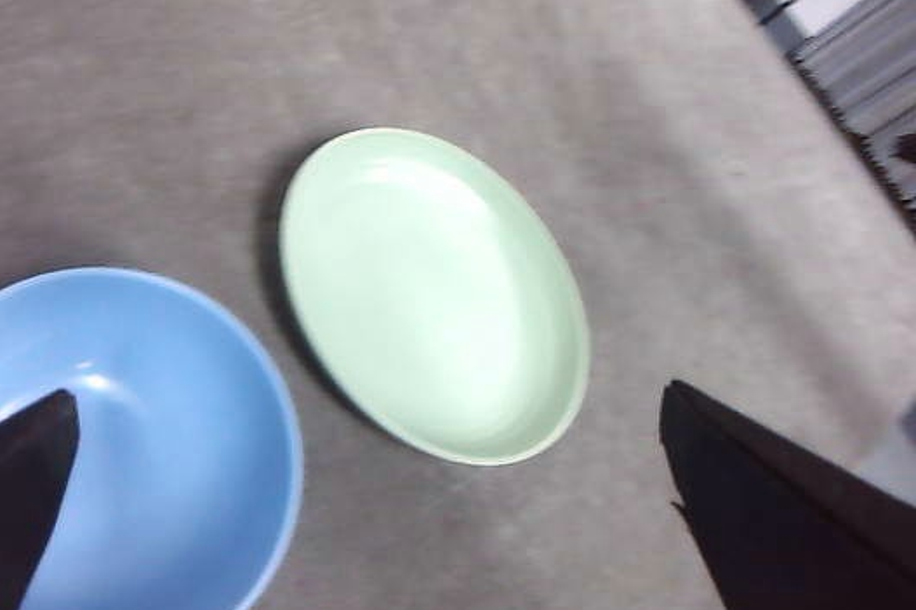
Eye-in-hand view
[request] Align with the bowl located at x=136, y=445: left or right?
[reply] left
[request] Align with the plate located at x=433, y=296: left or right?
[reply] right
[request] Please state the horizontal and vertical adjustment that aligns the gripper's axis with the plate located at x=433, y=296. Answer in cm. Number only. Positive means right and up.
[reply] 3.4, -13.0
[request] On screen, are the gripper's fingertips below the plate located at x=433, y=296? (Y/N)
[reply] Y
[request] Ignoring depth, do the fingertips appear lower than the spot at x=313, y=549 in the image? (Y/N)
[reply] N
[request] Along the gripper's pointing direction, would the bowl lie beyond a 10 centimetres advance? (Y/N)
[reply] Y
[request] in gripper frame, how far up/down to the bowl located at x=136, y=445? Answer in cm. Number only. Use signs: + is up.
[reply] -12.9
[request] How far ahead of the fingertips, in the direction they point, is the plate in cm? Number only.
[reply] 30.5
